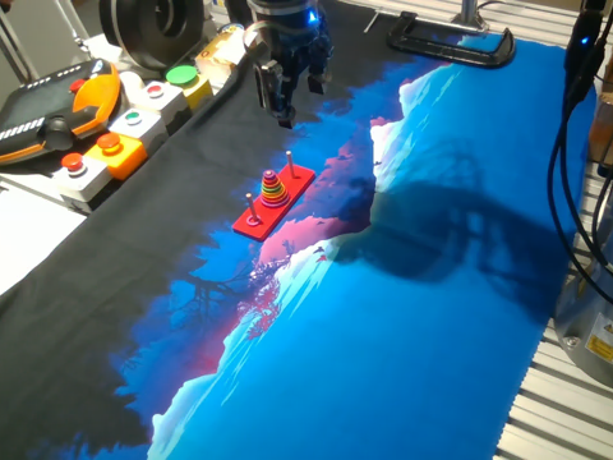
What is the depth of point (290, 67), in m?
0.765
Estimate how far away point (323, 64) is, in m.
0.837
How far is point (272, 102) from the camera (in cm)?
75.7
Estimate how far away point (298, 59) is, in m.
0.761
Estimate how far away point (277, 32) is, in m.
0.719
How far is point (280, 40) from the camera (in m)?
0.726
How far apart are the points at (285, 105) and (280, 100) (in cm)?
1.0
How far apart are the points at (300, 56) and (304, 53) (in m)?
0.020
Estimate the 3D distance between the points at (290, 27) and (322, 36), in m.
0.103
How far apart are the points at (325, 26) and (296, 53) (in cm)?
7.0
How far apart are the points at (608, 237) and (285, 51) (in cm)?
46.1
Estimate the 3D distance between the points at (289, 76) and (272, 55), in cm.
3.7
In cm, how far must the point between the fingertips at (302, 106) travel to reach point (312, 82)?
4.5
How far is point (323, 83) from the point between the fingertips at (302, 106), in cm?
4.8
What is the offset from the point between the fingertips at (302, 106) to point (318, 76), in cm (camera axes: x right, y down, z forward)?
2.4, -4.5, 0.2
